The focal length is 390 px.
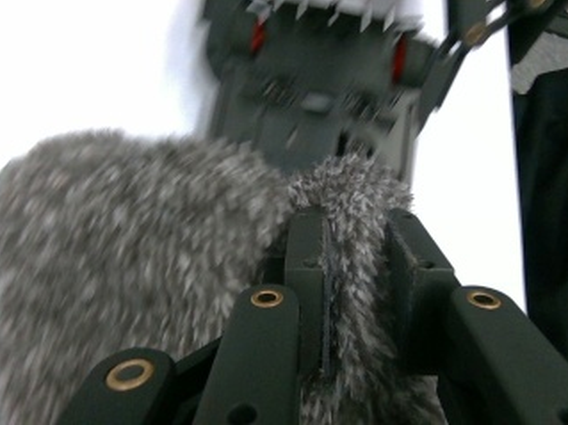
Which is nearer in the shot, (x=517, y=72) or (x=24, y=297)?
(x=24, y=297)

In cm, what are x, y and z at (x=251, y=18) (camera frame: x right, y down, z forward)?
(-1.1, -6.6, 13.2)

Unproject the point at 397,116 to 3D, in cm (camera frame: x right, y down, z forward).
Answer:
(4.1, -3.4, 13.4)

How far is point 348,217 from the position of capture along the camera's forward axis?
0.290 ft

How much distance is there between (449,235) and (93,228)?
0.428 feet

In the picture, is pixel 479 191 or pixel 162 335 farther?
pixel 479 191

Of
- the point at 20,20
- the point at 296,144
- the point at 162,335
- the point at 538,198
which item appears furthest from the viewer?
the point at 538,198

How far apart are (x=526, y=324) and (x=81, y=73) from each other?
0.546 feet

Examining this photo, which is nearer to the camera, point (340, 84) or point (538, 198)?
point (340, 84)

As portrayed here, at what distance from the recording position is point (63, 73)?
0.502 ft

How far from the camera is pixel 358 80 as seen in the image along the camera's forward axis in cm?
13.5

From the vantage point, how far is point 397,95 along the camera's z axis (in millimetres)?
134

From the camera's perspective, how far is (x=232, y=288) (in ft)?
0.294

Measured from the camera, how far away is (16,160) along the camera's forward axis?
0.435ft

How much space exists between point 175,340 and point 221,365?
0.038 m

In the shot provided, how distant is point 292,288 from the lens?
0.072m

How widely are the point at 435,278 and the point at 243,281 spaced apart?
0.140 ft

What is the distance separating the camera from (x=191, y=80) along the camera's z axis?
160 millimetres

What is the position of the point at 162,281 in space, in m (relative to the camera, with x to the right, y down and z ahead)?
(-0.028, 0.016, 0.092)

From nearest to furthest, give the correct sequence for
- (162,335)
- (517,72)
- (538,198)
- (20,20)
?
(162,335), (20,20), (538,198), (517,72)

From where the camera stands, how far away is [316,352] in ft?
0.240

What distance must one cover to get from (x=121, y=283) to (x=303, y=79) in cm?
8.9

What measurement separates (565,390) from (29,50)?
189mm
